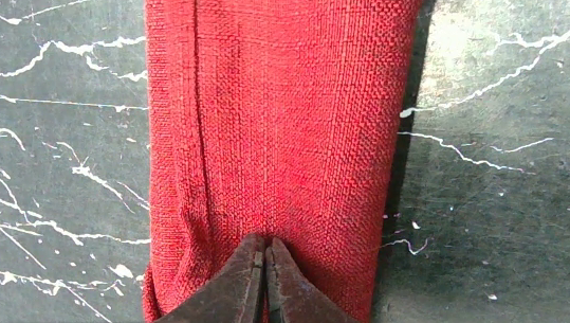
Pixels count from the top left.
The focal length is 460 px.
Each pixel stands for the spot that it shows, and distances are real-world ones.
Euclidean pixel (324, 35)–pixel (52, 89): 124 mm
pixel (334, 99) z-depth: 121 mm
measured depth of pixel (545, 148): 118 mm
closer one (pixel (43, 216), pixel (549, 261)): Pixel (549, 261)
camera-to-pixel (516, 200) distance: 122 mm
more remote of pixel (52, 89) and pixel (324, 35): Pixel (52, 89)
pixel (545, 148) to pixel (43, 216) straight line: 199 mm
